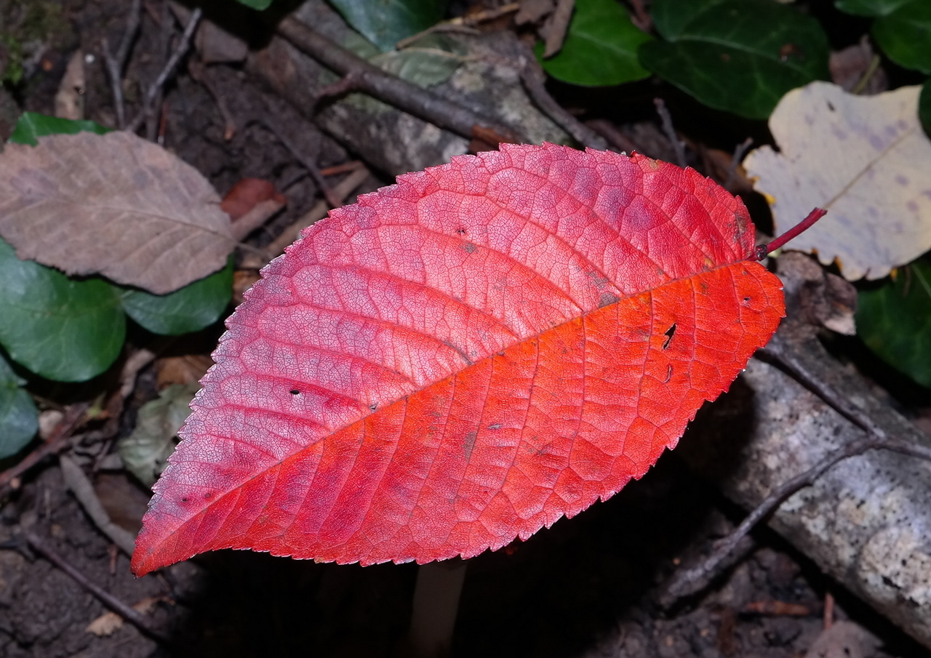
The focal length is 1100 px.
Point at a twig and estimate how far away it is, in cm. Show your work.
Pixel: (392, 86)
Edges: (278, 29), (524, 140)
Apparent size = sqrt((524 - 278)^2 + (140 - 29)^2) = 270 px
Real size ≈ 4.6 cm
Depth = focal length * real size / apparent size = 1100 * 4.6 / 270 = 18.7 cm
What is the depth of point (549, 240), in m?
0.12
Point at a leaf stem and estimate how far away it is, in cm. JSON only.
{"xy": [788, 233], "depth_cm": 12.7}
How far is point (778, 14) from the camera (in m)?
0.20
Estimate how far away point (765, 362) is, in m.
0.16
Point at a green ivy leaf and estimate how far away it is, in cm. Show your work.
Pixel: (182, 305)
Edges: (129, 316), (232, 292)
Apparent size = sqrt((232 - 129)^2 + (316 - 292)^2) = 106 px
Real size ≈ 1.7 cm
Depth = focal length * real size / apparent size = 1100 * 1.7 / 106 = 17.6 cm
